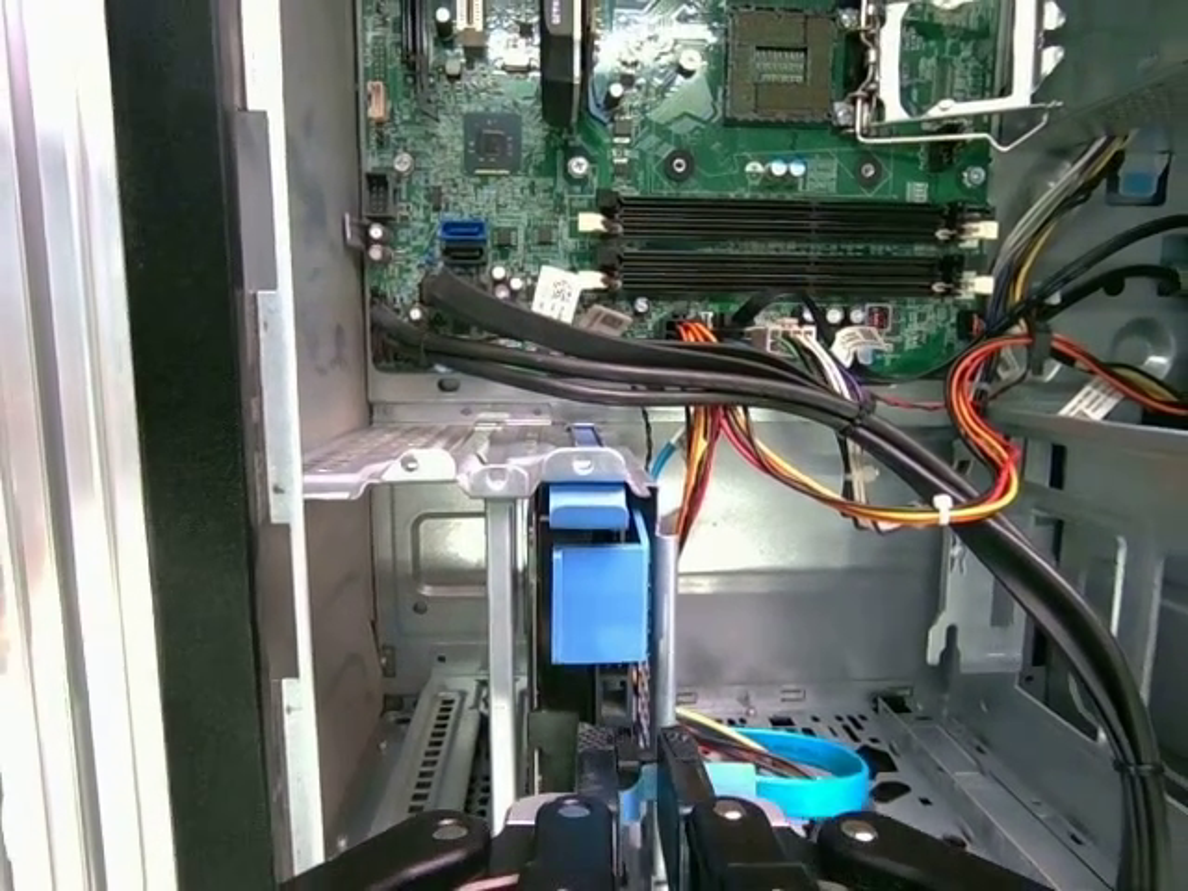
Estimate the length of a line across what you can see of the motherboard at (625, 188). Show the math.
Real span: about 24.3 cm
Opposite edges: (364, 188), (986, 188)
Apparent span = 986 - 364 = 622 px
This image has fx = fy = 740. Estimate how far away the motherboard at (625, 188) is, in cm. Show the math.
Distance = focal length * real span / apparent span = 740 * 24.3 / 622 = 28.9 cm
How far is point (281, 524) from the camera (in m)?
0.143
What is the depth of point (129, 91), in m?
0.125
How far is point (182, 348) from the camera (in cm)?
13.1
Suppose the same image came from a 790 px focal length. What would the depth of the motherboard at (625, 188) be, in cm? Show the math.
Distance = focal length * real span / apparent span = 790 * 24.3 / 622 = 30.9 cm
